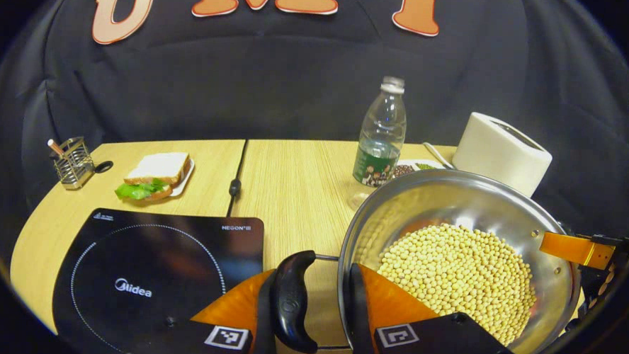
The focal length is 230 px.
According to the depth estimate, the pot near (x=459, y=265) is 6.9 inches from the camera.
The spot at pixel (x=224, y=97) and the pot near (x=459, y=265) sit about 25.0 inches from each other.
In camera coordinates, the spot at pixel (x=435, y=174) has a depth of 8.1 inches.
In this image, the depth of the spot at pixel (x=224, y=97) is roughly 21.4 inches.
